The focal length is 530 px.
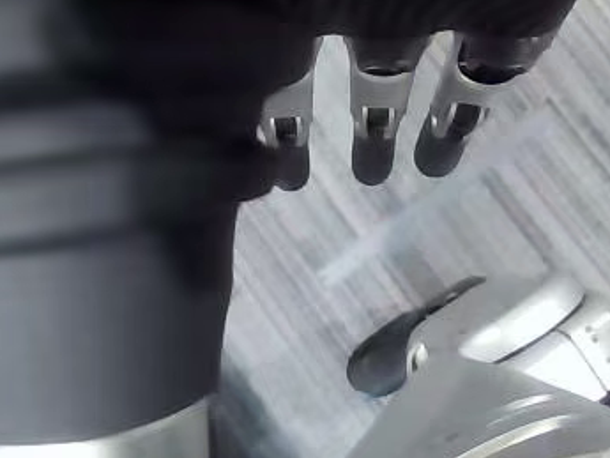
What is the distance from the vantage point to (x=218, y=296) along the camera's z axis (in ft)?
0.21

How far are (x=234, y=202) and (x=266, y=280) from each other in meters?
0.54

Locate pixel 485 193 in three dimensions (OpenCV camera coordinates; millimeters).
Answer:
(190, -36, 575)

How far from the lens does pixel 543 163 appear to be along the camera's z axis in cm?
57.0

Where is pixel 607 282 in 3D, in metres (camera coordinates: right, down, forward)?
(0.307, 0.055, 0.545)

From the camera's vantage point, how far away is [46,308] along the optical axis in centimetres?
5.0

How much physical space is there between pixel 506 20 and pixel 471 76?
0.04 metres

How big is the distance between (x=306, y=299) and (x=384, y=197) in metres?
0.14

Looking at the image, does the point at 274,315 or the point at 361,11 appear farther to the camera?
the point at 274,315

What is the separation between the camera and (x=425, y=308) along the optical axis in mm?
567

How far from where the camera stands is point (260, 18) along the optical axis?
0.06m

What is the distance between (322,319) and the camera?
583mm

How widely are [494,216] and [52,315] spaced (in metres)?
0.57

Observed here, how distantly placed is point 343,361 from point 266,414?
107mm

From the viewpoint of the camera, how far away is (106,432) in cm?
5.4

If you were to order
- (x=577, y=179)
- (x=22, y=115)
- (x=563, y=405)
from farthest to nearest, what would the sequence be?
(x=577, y=179), (x=563, y=405), (x=22, y=115)

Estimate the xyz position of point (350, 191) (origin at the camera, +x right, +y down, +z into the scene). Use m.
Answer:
(0.050, -0.039, 0.598)

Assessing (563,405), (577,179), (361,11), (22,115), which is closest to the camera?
(22,115)

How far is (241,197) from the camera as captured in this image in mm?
62

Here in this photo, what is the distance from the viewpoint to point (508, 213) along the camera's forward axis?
569 millimetres

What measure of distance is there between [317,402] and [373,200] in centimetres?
22.9
